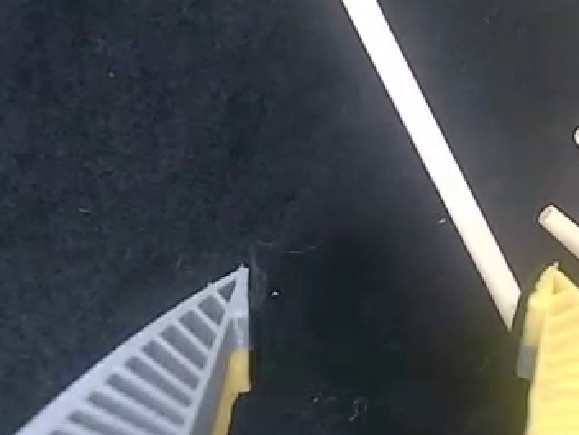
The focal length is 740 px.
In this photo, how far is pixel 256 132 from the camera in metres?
0.144

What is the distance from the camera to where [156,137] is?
0.476ft

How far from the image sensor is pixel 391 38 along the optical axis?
0.464 feet

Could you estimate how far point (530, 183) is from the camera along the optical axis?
144 mm

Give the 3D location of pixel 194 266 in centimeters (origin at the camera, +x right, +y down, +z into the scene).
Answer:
(-1.8, 1.0, 14.7)

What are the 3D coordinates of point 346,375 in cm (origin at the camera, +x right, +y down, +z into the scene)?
(1.2, 3.1, 14.9)

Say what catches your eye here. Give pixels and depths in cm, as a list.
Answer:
- lone stick [396,87]: 14.3 cm

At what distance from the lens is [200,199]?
14.6 cm

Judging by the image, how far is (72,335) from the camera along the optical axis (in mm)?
150

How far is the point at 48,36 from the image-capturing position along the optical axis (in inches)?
5.66

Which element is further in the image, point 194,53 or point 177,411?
point 194,53

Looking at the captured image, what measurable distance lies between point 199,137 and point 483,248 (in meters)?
0.060

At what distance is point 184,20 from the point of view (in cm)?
14.3

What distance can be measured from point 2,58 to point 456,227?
0.304 feet

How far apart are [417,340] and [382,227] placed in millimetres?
24

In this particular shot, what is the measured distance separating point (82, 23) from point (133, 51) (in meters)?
0.011

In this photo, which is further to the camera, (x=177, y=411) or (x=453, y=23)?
(x=453, y=23)
